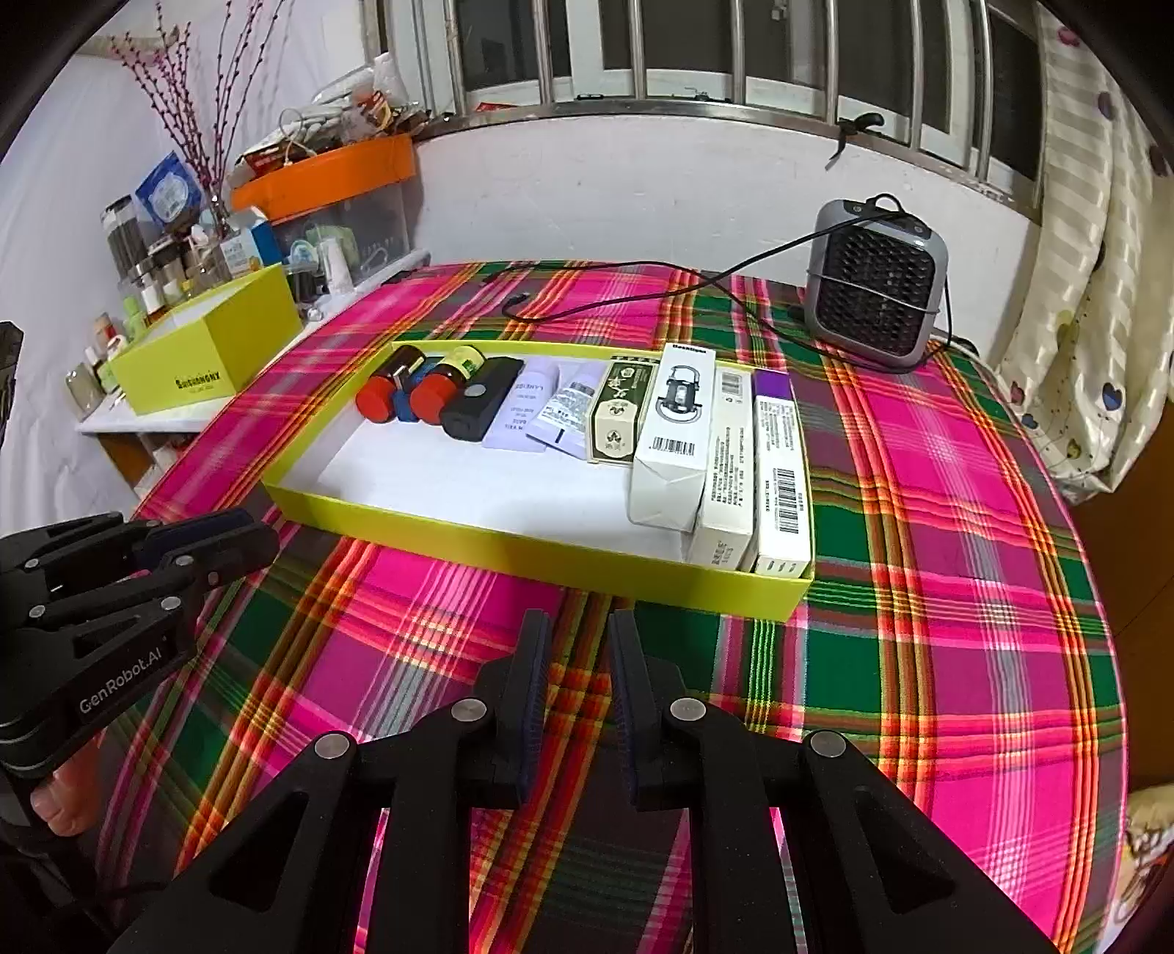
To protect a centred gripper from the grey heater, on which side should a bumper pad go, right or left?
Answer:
right
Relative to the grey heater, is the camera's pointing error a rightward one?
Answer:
no
